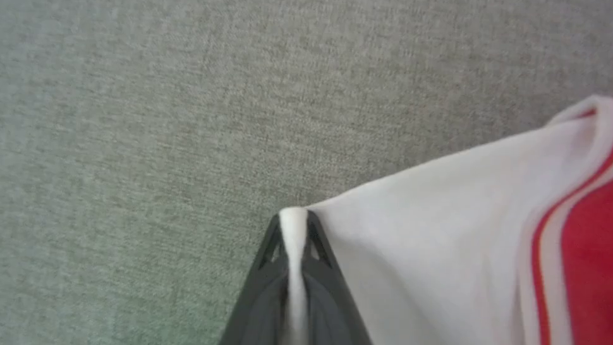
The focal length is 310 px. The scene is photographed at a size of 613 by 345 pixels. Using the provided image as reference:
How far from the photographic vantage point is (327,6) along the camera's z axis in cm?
11.0

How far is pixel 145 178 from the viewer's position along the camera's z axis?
102mm

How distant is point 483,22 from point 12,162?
0.17 metres

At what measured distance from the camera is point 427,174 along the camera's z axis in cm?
9.5

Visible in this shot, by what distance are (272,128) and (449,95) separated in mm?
59

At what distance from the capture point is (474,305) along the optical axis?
9.2 centimetres

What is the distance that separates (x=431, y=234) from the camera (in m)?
0.09

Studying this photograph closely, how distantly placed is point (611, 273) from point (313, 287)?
0.09 meters

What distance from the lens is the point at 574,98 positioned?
9.9 centimetres

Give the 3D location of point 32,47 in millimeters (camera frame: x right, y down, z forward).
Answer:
(-104, -48, 114)

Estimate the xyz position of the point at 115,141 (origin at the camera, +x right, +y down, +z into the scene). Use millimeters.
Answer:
(-65, -11, 104)

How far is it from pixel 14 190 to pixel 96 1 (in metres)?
0.08

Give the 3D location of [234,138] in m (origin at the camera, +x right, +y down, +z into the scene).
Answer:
(-0.024, -0.011, 0.102)

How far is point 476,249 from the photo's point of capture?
93 mm

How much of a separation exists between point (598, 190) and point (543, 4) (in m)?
0.07

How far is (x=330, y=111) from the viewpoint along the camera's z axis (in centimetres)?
10.2

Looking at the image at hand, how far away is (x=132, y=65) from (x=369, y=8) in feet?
0.28

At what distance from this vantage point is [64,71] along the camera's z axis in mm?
111
